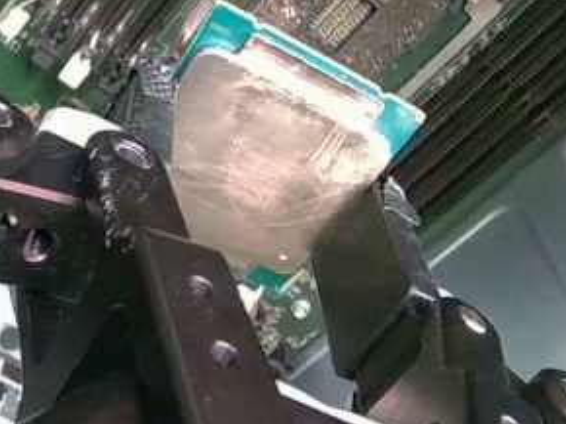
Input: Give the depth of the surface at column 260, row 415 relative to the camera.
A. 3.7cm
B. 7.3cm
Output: B
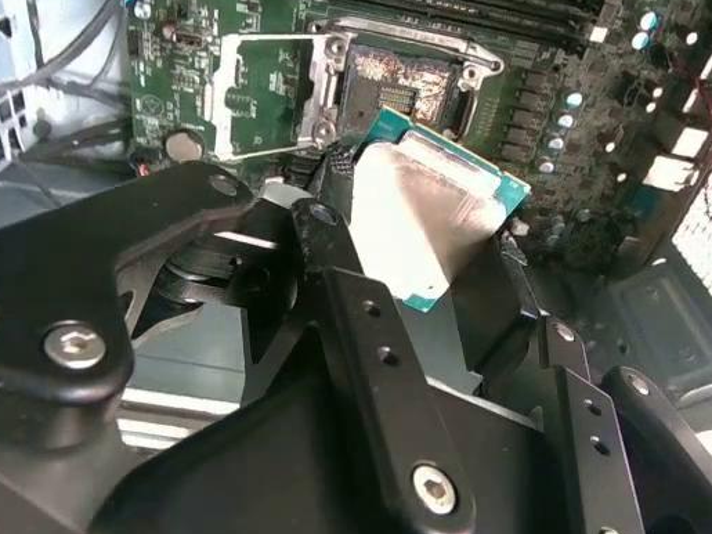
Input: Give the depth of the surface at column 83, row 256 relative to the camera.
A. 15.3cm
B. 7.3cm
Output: B
